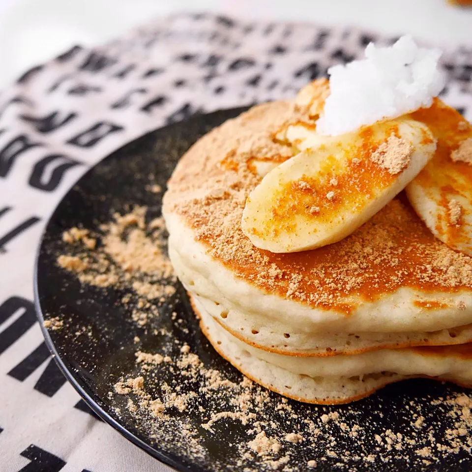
Distance (the sliced banana located at (334, 185), the surface at (195, 182)): 5.4 centimetres
the surface at (185, 169) distance to camera: 28.2 centimetres
the sliced banana located at (334, 185) distance from lens: 23.6 centimetres
